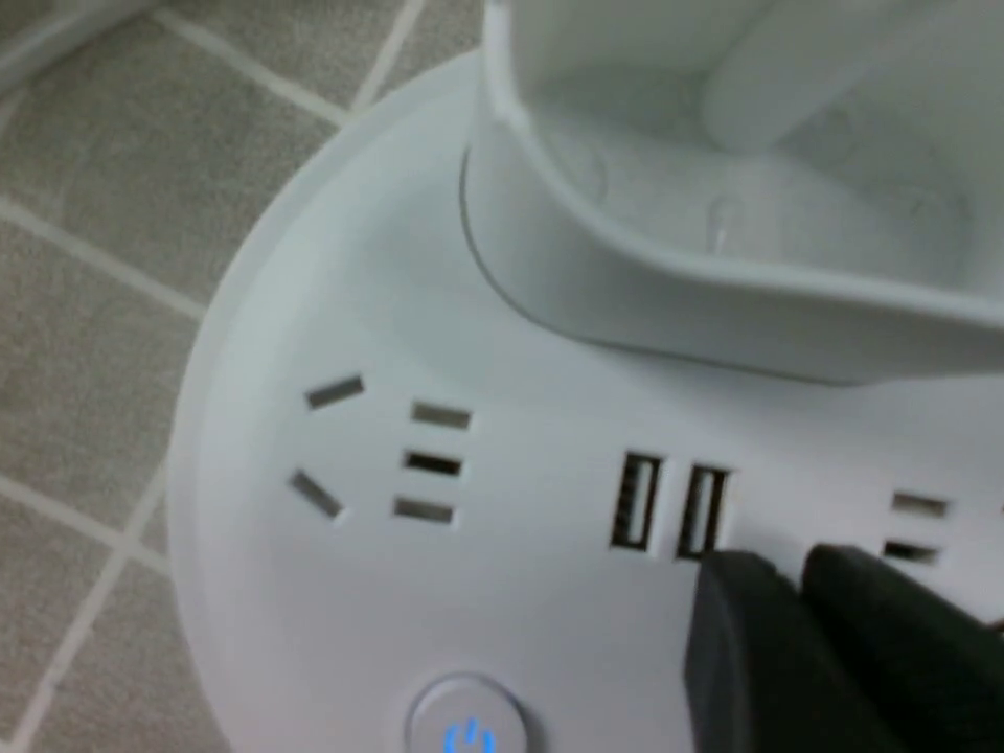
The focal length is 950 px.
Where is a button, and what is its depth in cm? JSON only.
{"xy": [463, 717], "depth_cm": 12.4}
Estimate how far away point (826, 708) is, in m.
0.087
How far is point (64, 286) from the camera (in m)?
0.146
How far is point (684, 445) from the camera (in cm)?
12.5
